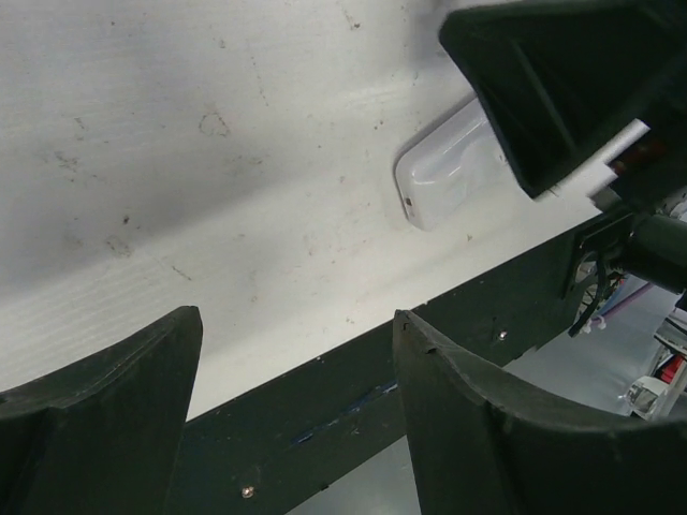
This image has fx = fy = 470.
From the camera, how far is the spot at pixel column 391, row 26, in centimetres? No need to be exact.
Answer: 20 cm
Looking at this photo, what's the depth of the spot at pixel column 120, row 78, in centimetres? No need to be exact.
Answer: 15 cm
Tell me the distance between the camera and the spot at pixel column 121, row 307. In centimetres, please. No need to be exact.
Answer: 18 cm
